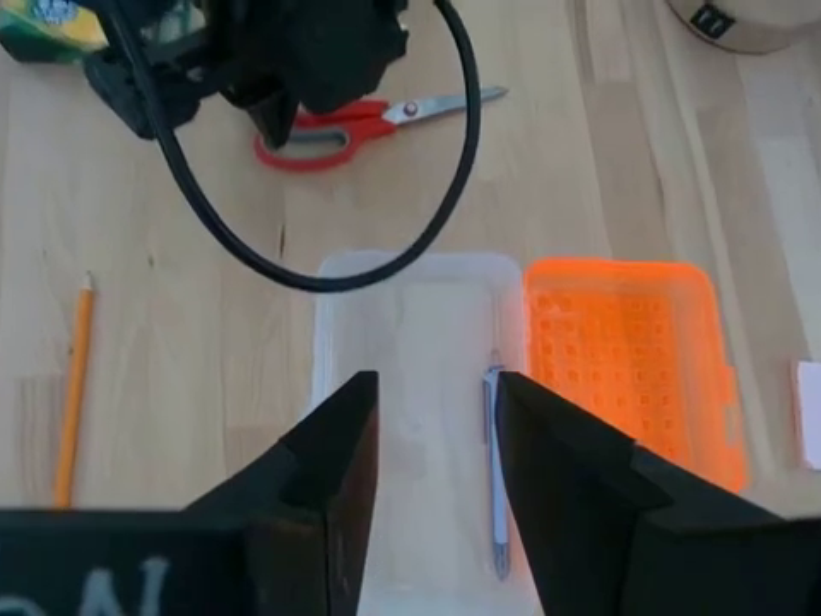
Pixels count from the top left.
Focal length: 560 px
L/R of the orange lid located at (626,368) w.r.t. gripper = right
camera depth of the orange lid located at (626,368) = 38.8 cm
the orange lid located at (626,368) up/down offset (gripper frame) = 12.0 cm down
